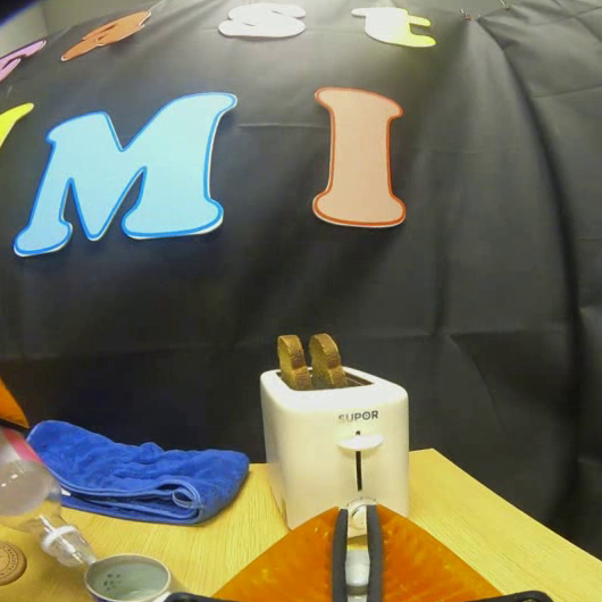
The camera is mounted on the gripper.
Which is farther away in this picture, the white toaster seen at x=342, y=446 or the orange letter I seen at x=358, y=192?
The orange letter I.
